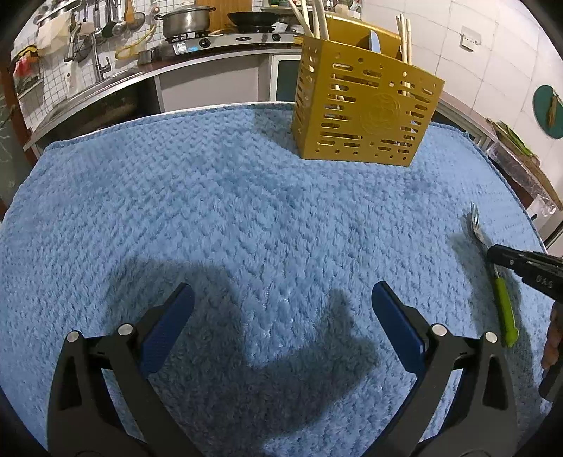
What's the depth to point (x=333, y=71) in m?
0.152m
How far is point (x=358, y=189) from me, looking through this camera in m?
0.205m
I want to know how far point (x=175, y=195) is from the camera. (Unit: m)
0.180m
